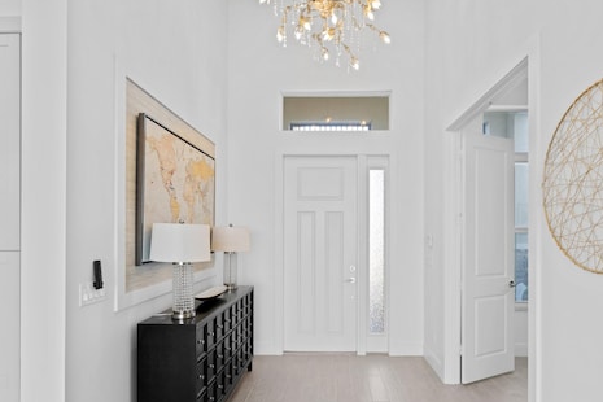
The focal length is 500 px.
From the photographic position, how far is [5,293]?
2.51 m

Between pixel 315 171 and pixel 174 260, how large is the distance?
10.1 ft

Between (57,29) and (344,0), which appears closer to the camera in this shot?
(57,29)

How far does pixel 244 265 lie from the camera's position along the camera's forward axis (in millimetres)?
5892

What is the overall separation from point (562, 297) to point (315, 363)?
3.49m

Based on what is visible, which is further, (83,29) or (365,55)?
(365,55)

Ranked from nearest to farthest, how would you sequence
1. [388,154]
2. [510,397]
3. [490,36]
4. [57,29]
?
[57,29], [490,36], [510,397], [388,154]

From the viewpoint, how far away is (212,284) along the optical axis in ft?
17.0

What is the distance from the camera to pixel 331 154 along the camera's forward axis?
586 centimetres

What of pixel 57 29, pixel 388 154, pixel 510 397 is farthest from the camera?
pixel 388 154

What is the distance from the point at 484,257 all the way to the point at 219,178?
2.91 metres

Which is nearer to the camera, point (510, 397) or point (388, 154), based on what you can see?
point (510, 397)

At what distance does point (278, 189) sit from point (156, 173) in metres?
2.50

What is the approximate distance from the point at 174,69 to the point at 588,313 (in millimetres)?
3331

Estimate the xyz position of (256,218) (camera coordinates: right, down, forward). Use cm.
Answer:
(-53, 21, 590)

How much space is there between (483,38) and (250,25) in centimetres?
324

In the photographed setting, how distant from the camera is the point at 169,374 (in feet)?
9.89

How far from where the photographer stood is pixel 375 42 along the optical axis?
5.91 m

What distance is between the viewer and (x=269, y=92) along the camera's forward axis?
6.00 metres

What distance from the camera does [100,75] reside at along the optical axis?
9.14ft

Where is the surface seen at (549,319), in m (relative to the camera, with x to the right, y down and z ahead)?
(1.23, 0.59, 2.41)

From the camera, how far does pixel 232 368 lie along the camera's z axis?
13.6ft

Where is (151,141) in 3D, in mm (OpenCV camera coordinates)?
(-989, -387, 3383)
